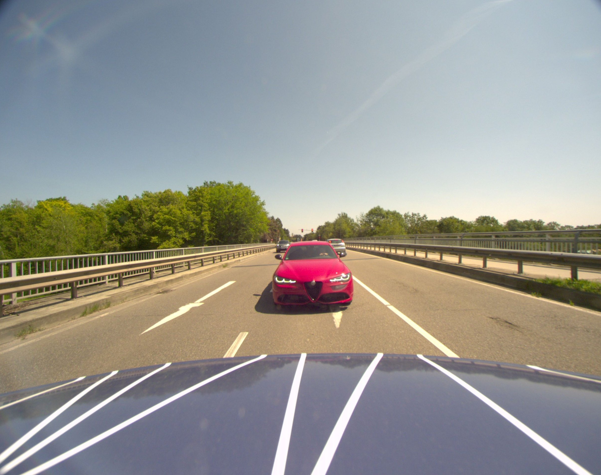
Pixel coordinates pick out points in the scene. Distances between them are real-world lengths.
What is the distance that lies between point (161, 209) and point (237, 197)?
51.4 feet

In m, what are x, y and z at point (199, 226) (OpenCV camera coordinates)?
(-17.68, -1.95, 39.99)

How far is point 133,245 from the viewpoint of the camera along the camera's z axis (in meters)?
34.8

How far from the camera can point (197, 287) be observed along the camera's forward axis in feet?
27.4

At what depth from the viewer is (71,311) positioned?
5084mm

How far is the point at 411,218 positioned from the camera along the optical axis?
5537 centimetres

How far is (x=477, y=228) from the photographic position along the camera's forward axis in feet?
194

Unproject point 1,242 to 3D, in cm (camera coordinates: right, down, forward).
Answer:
(-5018, 85, 3875)

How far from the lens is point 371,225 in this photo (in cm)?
5478

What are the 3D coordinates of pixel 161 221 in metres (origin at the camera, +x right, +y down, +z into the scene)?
(-21.45, -2.48, 35.34)

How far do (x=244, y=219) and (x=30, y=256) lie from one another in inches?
1346

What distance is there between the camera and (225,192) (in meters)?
46.3

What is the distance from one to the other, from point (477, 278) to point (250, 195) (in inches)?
1711

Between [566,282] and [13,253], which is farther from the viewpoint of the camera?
[13,253]

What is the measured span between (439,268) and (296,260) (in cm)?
648

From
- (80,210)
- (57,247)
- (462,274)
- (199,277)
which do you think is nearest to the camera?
(462,274)

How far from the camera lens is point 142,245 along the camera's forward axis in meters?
36.4

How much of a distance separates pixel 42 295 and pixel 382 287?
27.0 feet

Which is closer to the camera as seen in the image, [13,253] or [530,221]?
[13,253]

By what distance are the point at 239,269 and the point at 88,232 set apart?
3742 cm

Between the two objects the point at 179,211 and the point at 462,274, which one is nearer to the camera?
the point at 462,274

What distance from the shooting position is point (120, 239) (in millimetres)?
35705

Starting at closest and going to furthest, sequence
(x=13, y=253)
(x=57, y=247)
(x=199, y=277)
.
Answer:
1. (x=199, y=277)
2. (x=57, y=247)
3. (x=13, y=253)
